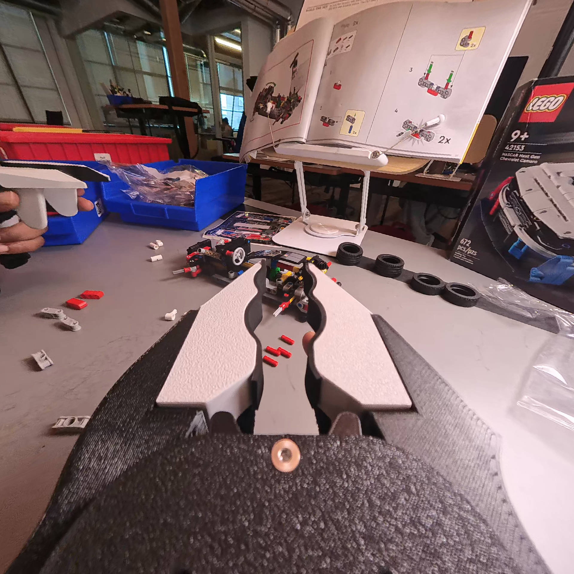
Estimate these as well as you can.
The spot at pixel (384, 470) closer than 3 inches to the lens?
Yep.
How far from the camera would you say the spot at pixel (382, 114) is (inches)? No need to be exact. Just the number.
14
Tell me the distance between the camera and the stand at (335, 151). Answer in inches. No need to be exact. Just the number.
15
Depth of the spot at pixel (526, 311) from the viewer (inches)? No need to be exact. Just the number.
12
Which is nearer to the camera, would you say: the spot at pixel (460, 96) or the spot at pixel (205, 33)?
spot at pixel (460, 96)
